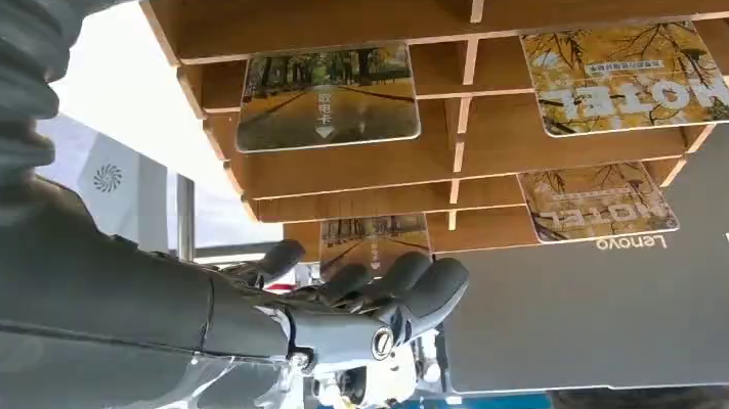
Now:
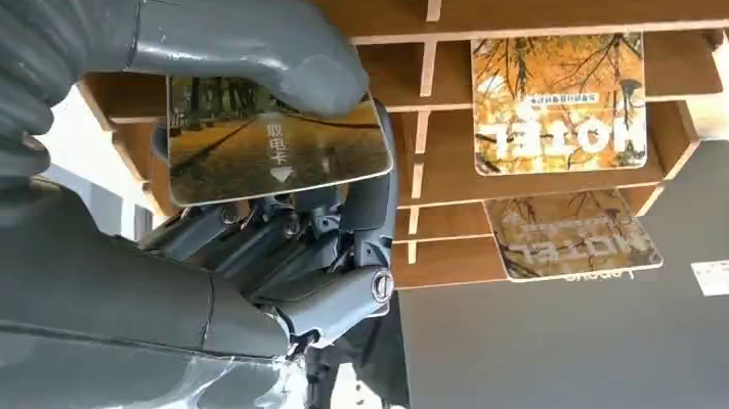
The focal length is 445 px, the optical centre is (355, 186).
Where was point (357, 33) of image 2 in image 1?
[411, 35]
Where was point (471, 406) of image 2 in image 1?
[504, 362]
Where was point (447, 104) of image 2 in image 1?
[489, 91]
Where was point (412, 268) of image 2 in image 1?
[451, 234]
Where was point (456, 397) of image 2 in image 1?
[490, 354]
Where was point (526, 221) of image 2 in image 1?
[556, 191]
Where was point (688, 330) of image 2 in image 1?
[719, 297]
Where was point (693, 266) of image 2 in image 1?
[728, 235]
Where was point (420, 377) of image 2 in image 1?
[456, 336]
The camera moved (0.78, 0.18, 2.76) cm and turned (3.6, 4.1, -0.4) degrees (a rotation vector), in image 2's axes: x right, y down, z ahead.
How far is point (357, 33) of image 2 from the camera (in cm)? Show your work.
Match in image 1: (411, 35)
Lens distortion: small
Without the rotation = (411, 35) rotated by (-3.6, -4.1, 0.4) degrees = (379, 67)
Disparity in y = 67 − 33 = 34 px
Pixels from centre = 67 − 186 = -119 px
Depth = (focal length × move down − pixels from centre × move ahead) / disparity = (445 × 0.18 − (-119) × 2.76) / 34 = (80.1 − (-328.44)) / 34 = 408.54 / 34 = 12.0 cm
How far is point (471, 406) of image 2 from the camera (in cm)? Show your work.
Match in image 1: (504, 362)
Lens distortion: small
Without the rotation = (504, 362) rotated by (-3.6, -4.1, 0.4) degrees = (472, 392)
Disparity in y = 392 − 406 = -14 px
Pixels from centre = 392 − 186 = 206 px
Depth = (focal length × move down − pixels from centre × move ahead) / disparity = (445 × 0.18 − 206 × 2.76) / (-14) = (80.1 − 568.56) / (-14) = -488.46 / (-14) = 34.9 cm
